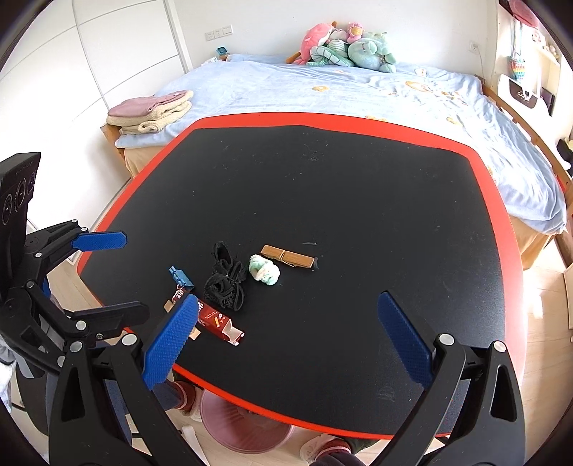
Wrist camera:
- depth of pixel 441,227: 23.5 centimetres.
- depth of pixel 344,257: 23.3 centimetres.
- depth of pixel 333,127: 39.9 centimetres.
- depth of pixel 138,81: 104.9 centimetres.
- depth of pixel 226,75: 90.6 centimetres.
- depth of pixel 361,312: 19.5 centimetres.
